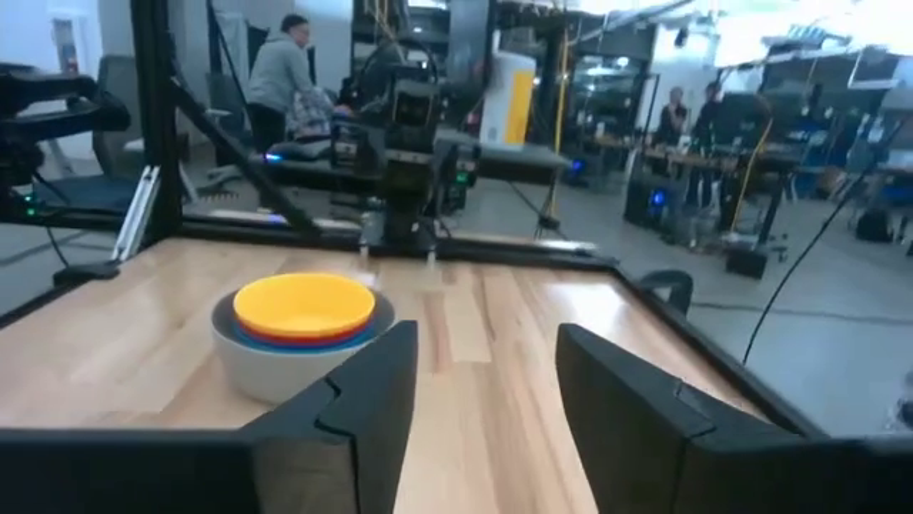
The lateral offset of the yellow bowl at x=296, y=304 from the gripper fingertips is 15.6cm to the left.
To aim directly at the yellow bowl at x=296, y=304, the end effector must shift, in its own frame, down.
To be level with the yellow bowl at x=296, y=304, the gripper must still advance 29.0cm.
